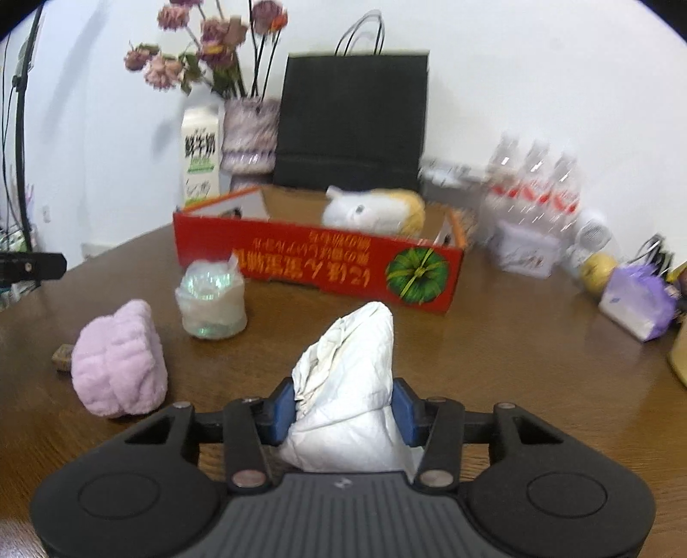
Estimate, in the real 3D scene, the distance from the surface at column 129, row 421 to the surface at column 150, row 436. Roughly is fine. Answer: 0.13m
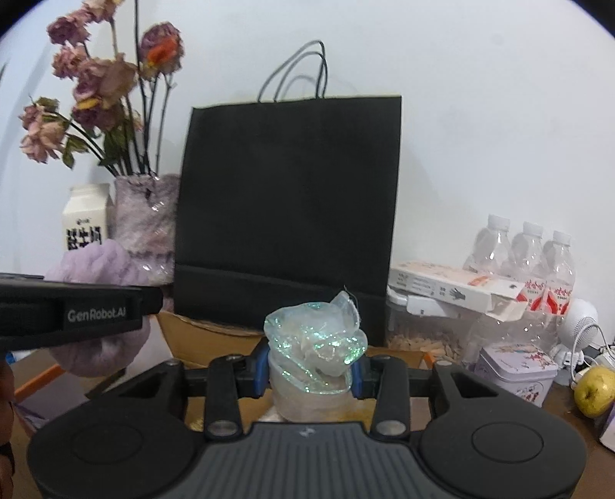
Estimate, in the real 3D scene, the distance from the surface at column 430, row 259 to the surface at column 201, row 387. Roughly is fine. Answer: 0.36m
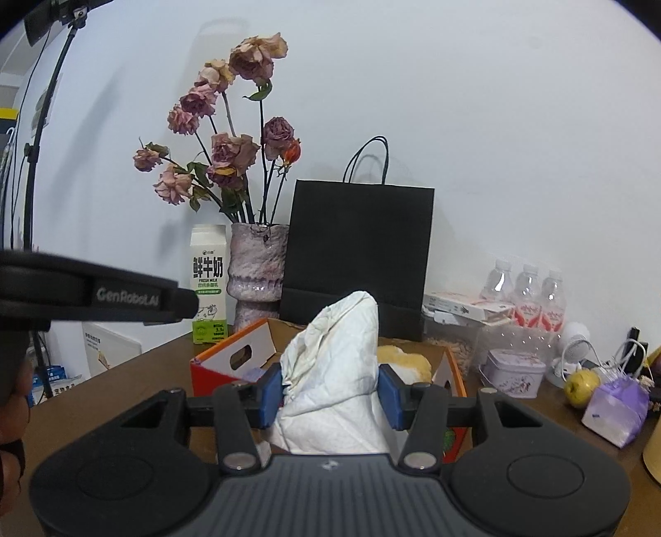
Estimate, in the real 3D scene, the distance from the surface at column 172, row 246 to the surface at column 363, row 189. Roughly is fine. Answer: 0.56m
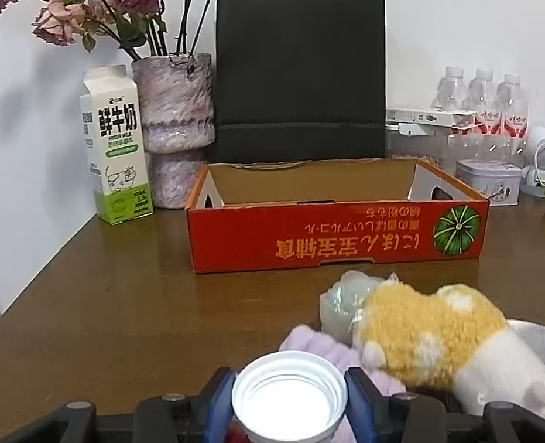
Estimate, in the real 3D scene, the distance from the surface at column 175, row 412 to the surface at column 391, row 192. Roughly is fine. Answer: 0.62m
